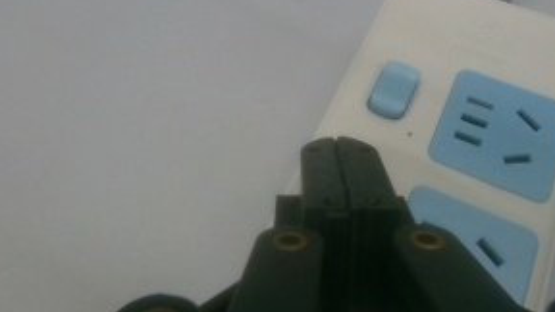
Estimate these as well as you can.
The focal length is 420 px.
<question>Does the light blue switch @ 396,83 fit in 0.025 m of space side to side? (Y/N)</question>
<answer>Y</answer>
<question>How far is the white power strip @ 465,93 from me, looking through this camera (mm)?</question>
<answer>129 mm</answer>
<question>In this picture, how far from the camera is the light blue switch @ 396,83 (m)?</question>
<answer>0.131 m</answer>
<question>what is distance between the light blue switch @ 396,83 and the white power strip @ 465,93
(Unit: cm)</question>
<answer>2.1 cm</answer>
